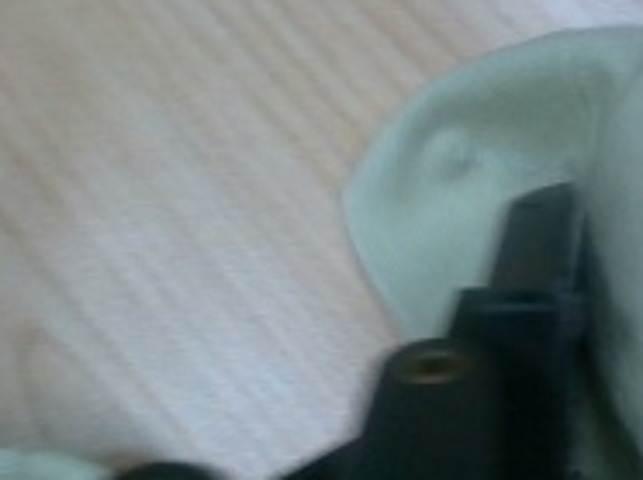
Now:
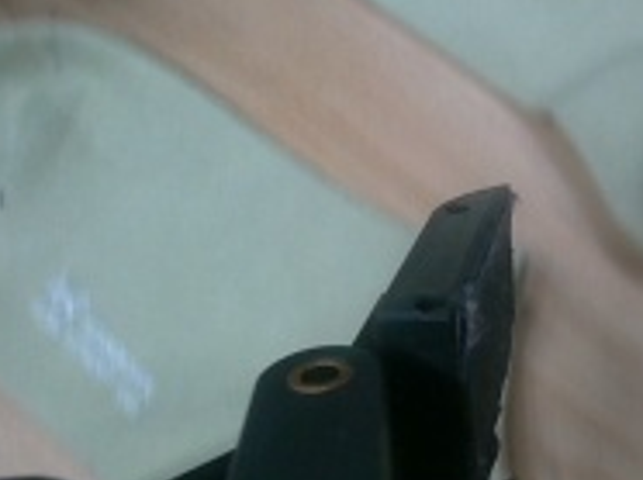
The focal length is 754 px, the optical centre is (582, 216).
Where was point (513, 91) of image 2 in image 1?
out of view
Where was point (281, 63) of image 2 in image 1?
out of view
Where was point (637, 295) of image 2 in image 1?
out of view
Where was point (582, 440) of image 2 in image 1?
out of view
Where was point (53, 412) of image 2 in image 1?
out of view
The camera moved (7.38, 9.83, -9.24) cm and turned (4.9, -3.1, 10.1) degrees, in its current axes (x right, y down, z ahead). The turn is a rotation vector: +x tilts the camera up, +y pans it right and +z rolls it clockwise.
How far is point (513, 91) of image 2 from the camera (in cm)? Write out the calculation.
Same point in image 1: out of view, so can't triangulate
Estimated depth ≈ 18.0 cm
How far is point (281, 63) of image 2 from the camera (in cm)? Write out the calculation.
Same point in image 1: out of view, so can't triangulate
Estimated depth ≈ 19.2 cm
